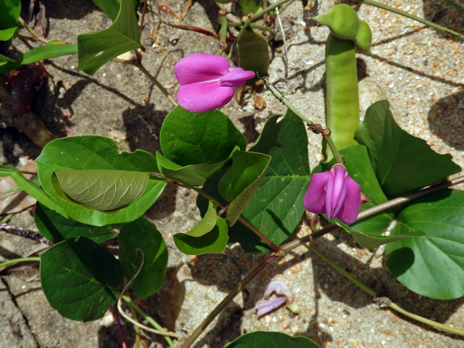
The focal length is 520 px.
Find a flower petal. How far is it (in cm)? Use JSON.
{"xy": [200, 68], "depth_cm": 30.6}
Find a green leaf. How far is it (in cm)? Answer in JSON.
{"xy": [277, 183], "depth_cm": 40.7}
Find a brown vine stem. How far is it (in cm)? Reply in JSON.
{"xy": [225, 209], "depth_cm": 35.6}
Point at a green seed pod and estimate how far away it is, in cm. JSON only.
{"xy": [341, 91], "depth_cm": 43.3}
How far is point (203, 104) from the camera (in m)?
0.30
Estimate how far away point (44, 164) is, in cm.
37.6
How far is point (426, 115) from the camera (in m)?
0.43
